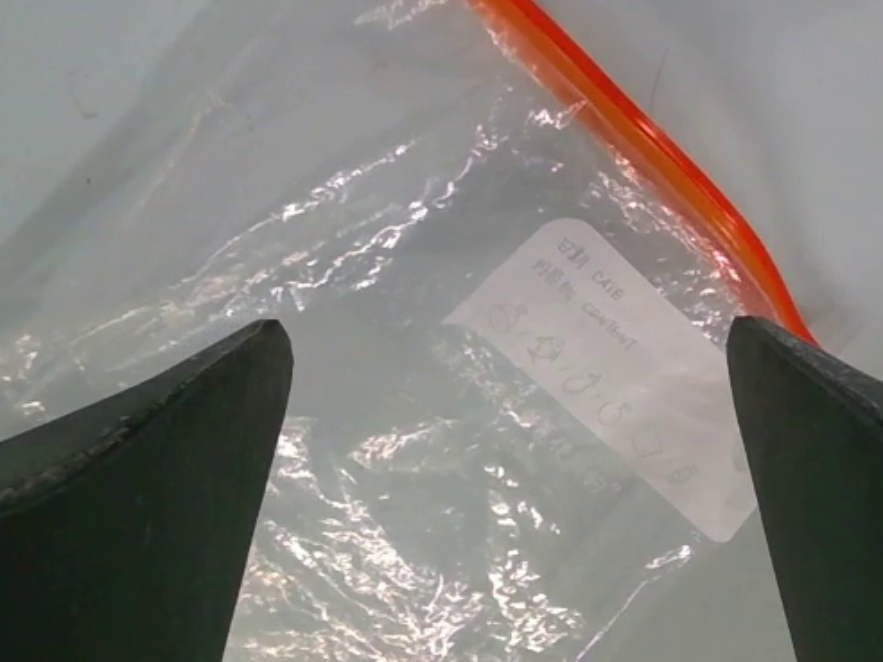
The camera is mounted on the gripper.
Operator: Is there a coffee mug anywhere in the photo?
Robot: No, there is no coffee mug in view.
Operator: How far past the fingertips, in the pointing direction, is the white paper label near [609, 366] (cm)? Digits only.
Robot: 7.9
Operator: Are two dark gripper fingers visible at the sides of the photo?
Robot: Yes, both are visible.
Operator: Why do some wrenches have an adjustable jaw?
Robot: An adjustable jaw lets one wrench fit nuts and bolts of different sizes.
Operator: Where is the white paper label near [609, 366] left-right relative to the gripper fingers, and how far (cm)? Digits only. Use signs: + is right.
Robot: +4.0
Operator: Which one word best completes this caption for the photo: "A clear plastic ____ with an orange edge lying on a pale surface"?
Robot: Bag
